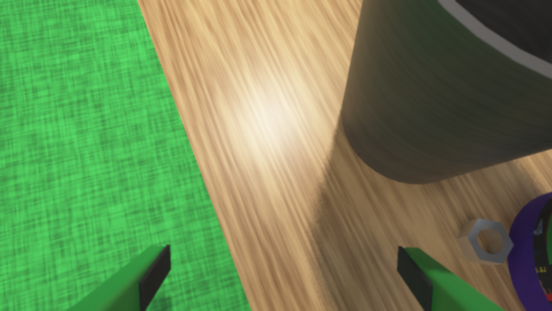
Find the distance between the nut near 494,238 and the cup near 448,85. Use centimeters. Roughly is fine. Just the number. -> 10
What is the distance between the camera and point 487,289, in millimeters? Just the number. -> 145
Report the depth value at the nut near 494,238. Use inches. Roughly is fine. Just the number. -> 6
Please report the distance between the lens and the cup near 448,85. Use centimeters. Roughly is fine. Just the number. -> 8
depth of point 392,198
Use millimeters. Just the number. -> 156
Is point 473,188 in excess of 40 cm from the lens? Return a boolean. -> False
